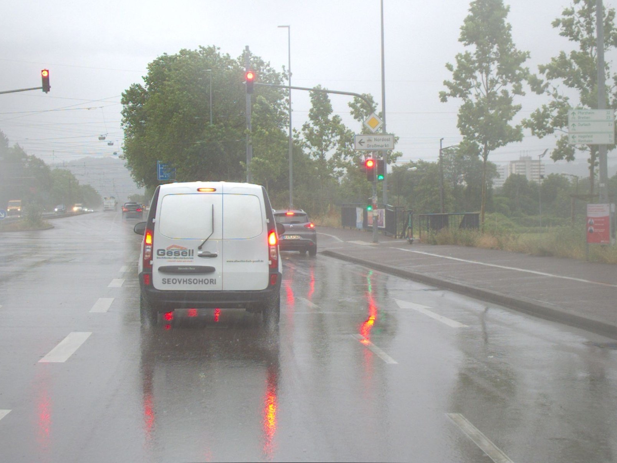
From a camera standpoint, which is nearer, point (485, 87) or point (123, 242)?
point (123, 242)

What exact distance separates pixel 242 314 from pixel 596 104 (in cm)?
1832

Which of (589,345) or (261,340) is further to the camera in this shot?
(261,340)

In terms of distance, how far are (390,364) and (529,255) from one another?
19151 millimetres

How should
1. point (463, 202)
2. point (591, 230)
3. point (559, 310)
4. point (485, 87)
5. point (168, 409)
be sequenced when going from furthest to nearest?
point (463, 202)
point (485, 87)
point (591, 230)
point (559, 310)
point (168, 409)

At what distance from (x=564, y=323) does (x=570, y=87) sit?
17442mm

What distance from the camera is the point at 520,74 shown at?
44.1 metres

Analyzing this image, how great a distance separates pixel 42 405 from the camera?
978cm

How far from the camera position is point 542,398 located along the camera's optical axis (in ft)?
34.0

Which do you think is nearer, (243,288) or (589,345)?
(589,345)

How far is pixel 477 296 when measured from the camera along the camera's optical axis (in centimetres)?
2184

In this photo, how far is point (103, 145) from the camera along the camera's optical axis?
51.4 feet

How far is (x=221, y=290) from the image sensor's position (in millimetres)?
15657

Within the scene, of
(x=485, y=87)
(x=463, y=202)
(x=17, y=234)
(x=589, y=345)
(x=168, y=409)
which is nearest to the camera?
(x=589, y=345)

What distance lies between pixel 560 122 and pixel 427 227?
18092 millimetres

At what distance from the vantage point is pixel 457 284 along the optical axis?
79.6 feet

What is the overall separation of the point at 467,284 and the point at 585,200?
34.2 feet

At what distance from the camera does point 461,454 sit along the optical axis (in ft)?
26.8

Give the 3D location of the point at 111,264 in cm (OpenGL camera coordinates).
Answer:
(-236, -39, -1577)

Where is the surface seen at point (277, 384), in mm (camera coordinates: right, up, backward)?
(-370, -1809, -15700)

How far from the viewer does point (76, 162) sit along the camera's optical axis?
612 inches

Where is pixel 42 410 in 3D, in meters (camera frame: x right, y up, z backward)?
(-1.95, -1.30, -9.63)

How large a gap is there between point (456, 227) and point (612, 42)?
53.9ft
